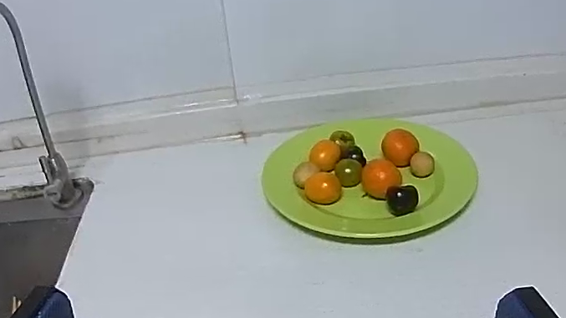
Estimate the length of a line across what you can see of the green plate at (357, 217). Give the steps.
True size ≈ 21.7 cm
Edges: (262, 179), (476, 179)
Apparent size = 476 − 262 = 214 px
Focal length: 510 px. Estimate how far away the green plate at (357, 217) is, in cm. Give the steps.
Depth = focal length × true size / apparent size = 510 × 21.7 / 214 = 51.7 cm
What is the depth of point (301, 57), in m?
0.625
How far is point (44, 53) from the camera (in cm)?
59.0
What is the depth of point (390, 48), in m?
0.630
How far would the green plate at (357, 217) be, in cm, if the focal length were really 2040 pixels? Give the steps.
Depth = focal length × true size / apparent size = 2040 × 21.7 / 214 = 206.9 cm
